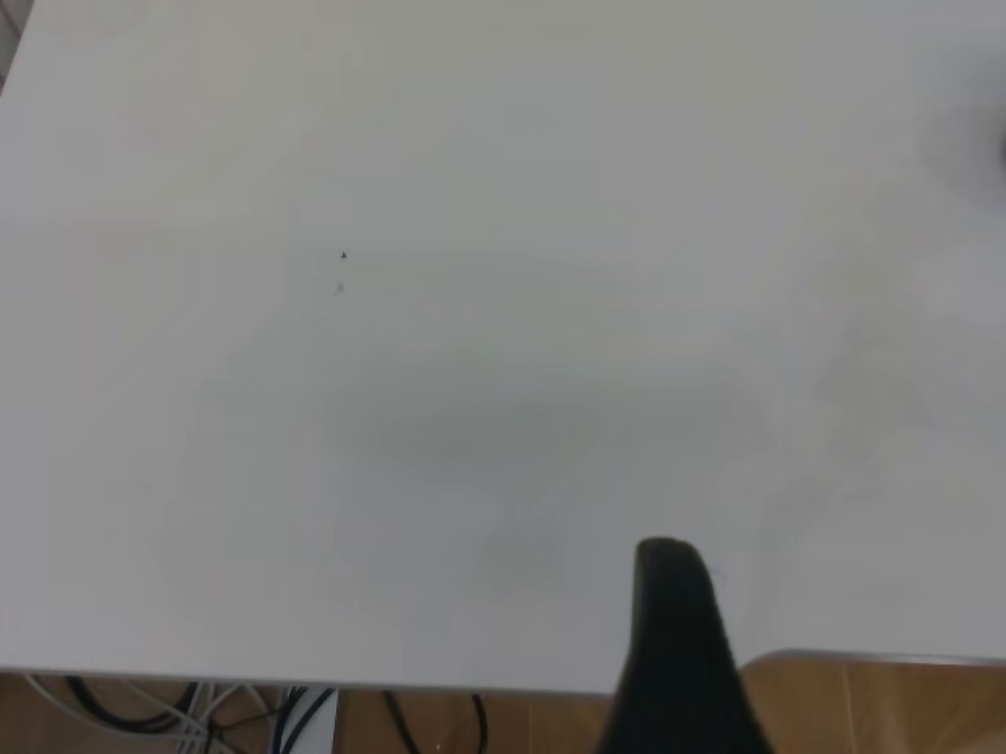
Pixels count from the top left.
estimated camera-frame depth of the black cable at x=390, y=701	51.6 inches
